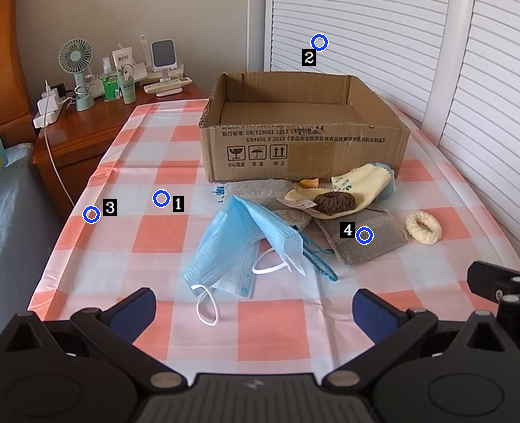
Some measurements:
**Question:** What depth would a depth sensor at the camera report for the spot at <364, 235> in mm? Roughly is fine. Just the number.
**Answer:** 288

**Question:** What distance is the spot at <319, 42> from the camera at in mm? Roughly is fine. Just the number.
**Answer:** 778

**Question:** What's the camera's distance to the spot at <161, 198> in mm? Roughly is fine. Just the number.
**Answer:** 352

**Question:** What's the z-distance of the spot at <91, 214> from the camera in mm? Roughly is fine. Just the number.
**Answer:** 320

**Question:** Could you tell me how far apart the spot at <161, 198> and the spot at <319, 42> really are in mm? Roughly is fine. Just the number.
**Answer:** 706

